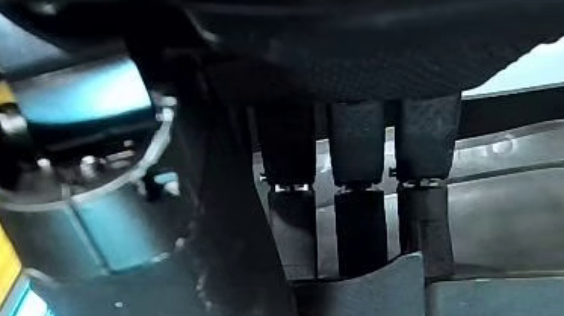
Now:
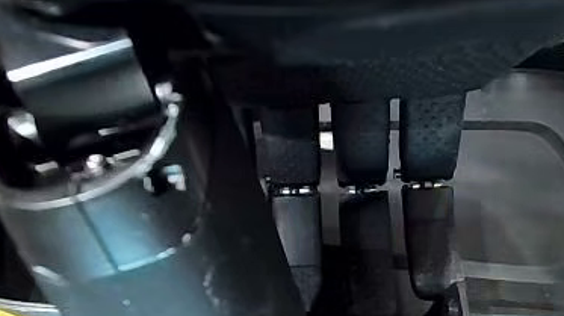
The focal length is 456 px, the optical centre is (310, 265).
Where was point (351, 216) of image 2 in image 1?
moved
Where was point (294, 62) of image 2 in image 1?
on the gripper
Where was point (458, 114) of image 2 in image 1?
on the gripper
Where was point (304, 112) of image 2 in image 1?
on the gripper
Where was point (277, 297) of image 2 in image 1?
on the gripper
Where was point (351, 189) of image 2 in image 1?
moved
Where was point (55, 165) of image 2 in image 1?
on the gripper
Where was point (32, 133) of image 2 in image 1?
on the gripper
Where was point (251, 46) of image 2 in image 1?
on the gripper
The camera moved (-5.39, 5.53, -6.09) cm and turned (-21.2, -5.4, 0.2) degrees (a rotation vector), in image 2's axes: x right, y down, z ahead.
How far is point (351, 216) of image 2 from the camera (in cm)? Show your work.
Match in image 1: it moved, so can't triangulate
Depth ≈ 12.8 cm
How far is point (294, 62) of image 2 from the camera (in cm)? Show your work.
Match in image 1: it moves with the camera, so can't triangulate
Depth ≈ 6.1 cm
